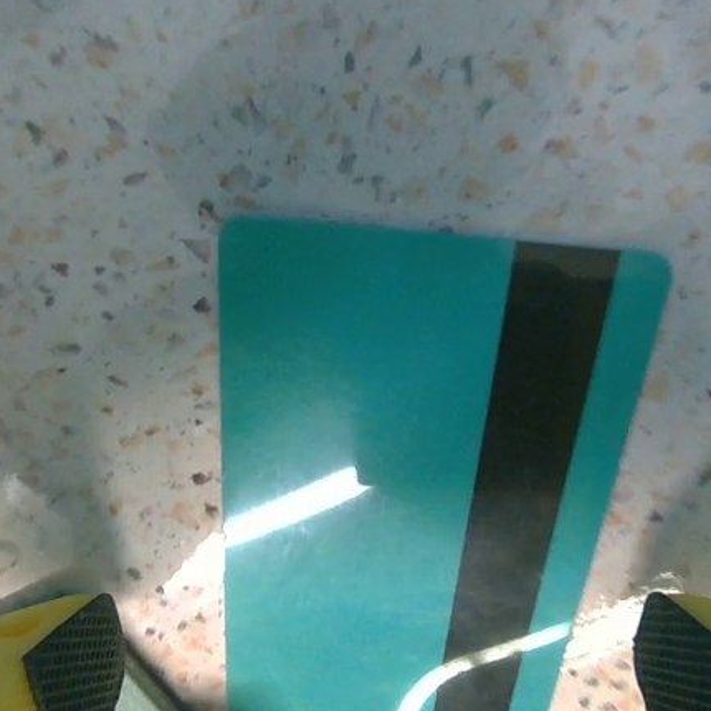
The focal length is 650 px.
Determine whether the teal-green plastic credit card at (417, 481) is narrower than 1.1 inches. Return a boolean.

False

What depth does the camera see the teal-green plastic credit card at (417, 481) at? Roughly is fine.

About 4 inches.

